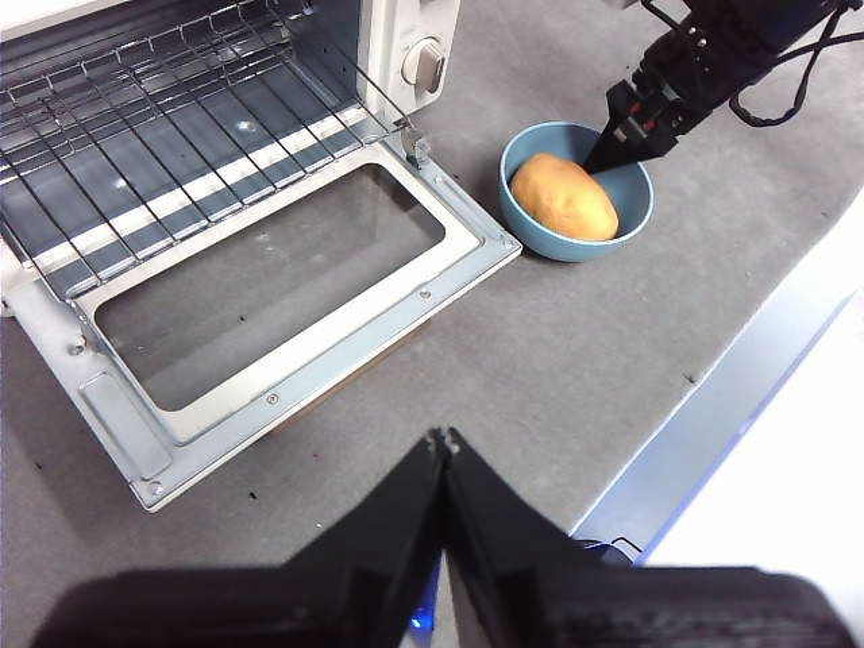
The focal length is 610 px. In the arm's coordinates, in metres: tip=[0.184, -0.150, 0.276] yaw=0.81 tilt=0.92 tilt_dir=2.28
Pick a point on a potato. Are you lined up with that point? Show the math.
Potato: at (566, 199)
Spot straight below the gripper: (384, 625)
Offset right in the image ~ 0.120 m
Offset up in the image ~ 0.279 m
Image right, in the arm's axes = (cos(yaw), sin(yaw)) = (cos(0.81), sin(0.81)) = (0.689, 0.724)
Image up, in the arm's axes = (-sin(yaw), cos(yaw)) = (-0.724, 0.689)
Move = offset right * image right + offset up * image up = 0.120 * (0.689, 0.724) + 0.279 * (-0.724, 0.689) = (-0.119, 0.279) m
Target = tip + move = (0.184, -0.150) + (-0.119, 0.279) = (0.065, 0.129) m
Length of the move = sqrt((-0.119)**2 + 0.279**2) = 0.303 m
Lined up (within 0.02 m)? 0.303 >= 0.02, so no
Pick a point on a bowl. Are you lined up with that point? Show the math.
Bowl: at (637, 218)
Spot straight below the gripper: (384, 625)
Offset right in the image ~ 0.177 m
Offset up in the image ~ 0.274 m
Image right, in the arm's axes = (cos(yaw), sin(yaw)) = (cos(0.81), sin(0.81)) = (0.689, 0.724)
Image up, in the arm's axes = (-sin(yaw), cos(yaw)) = (-0.724, 0.689)
Move = offset right * image right + offset up * image up = 0.177 * (0.689, 0.724) + 0.274 * (-0.724, 0.689) = (-0.076, 0.317) m
Target = tip + move = (0.184, -0.150) + (-0.076, 0.317) = (0.108, 0.167) m
Length of the move = sqrt((-0.076)**2 + 0.317**2) = 0.326 m
Lined up (within 0.02 m)? 0.326 >= 0.02, so no
